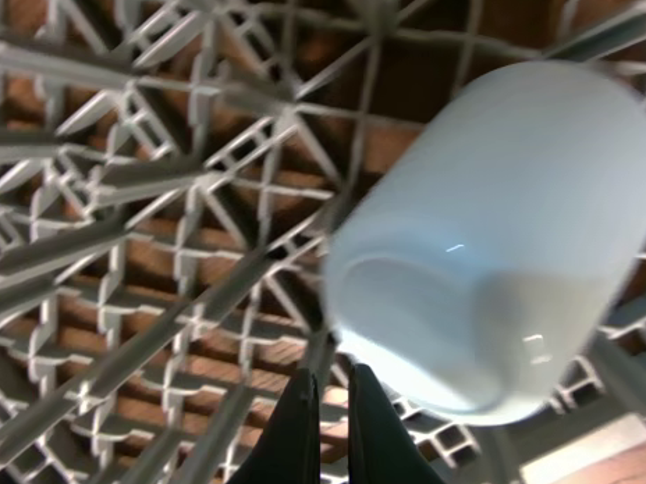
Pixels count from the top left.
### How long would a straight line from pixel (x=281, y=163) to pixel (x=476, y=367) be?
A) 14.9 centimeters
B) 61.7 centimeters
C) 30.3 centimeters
A)

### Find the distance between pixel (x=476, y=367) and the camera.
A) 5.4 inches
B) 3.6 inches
B)

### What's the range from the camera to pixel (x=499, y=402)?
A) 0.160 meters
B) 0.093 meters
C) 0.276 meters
B)

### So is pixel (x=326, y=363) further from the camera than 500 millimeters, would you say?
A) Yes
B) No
B)

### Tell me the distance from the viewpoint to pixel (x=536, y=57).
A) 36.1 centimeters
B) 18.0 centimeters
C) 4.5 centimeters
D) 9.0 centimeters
B)

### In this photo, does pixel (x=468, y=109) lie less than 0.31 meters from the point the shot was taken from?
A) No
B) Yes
B)

